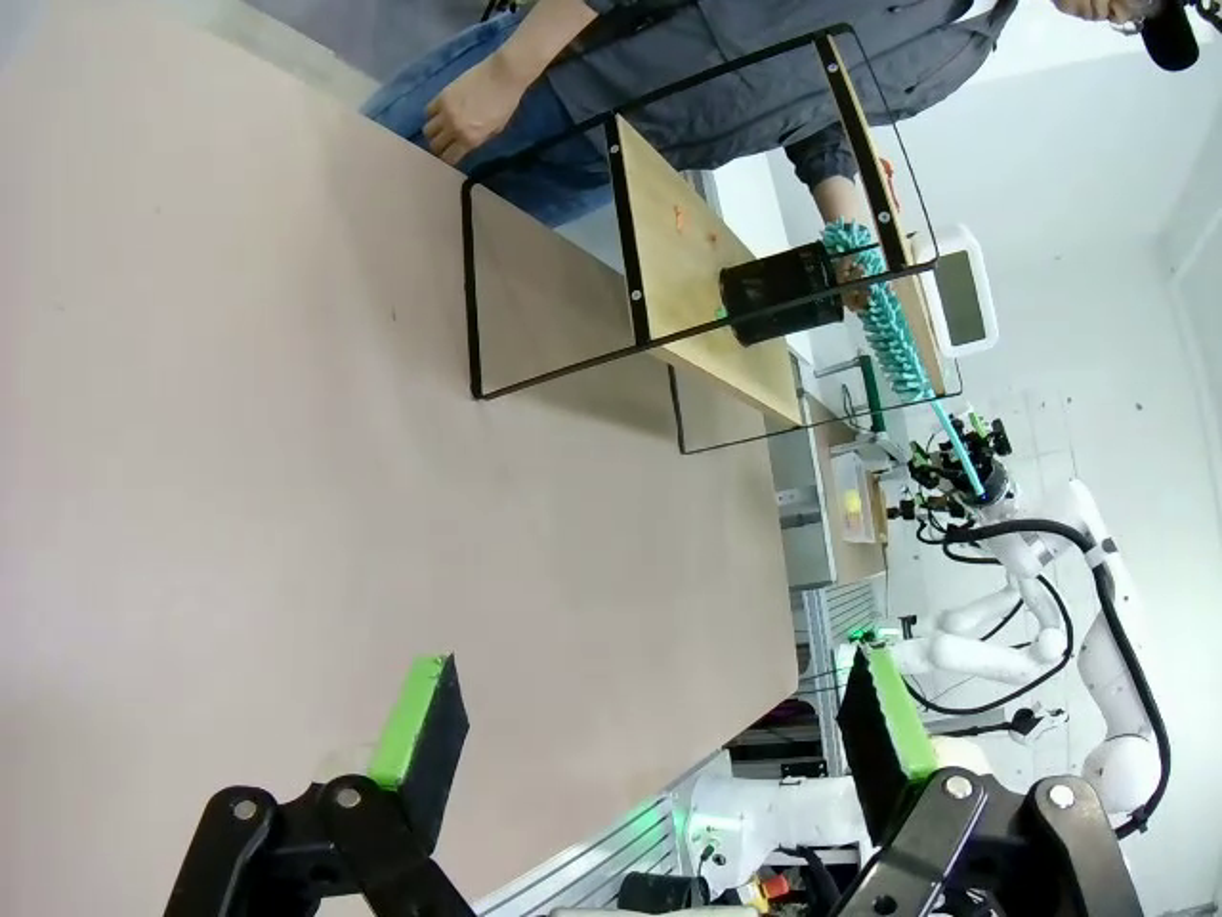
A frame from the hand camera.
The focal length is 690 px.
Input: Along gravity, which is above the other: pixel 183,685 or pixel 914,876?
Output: The one that's higher is pixel 914,876.
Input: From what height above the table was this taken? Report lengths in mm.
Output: The camera is 347mm above the table.
